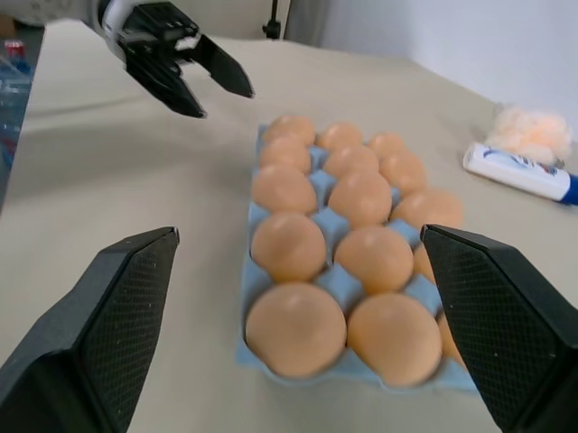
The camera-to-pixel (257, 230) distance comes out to 20 centimeters.
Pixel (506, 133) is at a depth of 47 centimeters.
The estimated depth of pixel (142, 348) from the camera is 8 centimeters.
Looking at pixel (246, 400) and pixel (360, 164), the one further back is pixel (360, 164).
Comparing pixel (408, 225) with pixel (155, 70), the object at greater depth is pixel (155, 70).
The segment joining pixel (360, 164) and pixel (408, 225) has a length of 6 centimeters.
